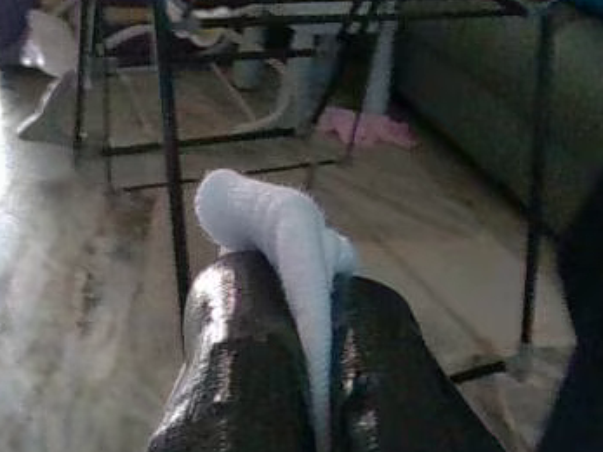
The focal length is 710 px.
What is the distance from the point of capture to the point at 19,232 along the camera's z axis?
1.20 meters

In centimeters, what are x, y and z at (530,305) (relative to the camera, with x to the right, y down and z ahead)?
(34.0, 11.9, 107.3)

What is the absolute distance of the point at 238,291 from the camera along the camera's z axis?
0.08 meters

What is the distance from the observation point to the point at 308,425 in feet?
0.21

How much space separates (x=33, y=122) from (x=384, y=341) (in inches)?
55.66

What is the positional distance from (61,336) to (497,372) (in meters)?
0.66

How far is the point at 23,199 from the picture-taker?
1.28m

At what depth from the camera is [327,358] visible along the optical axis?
0.07 m

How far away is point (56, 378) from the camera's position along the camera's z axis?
3.152 ft

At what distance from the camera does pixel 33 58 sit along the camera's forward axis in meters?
1.39

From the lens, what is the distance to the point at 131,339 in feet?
3.42

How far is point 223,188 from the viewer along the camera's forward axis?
0.321 feet

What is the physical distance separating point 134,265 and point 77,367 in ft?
0.80

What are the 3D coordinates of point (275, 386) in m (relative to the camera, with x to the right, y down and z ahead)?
(-0.002, 0.015, 0.065)

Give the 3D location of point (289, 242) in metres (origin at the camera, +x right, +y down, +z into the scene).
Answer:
(-0.001, 0.002, 0.080)

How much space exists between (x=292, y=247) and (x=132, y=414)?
3.016 feet
